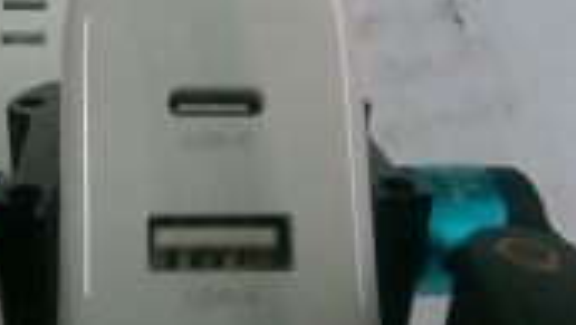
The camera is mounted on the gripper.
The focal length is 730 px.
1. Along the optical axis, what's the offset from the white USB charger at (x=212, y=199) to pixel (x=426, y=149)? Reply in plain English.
The offset in depth of pixel (x=426, y=149) relative to the white USB charger at (x=212, y=199) is 8.4 cm.
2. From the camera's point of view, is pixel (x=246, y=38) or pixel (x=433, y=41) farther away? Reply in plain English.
Given pixel (x=433, y=41) and pixel (x=246, y=38), the farther one from the lens is pixel (x=433, y=41).
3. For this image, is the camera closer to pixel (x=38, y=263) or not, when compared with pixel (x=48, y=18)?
Yes
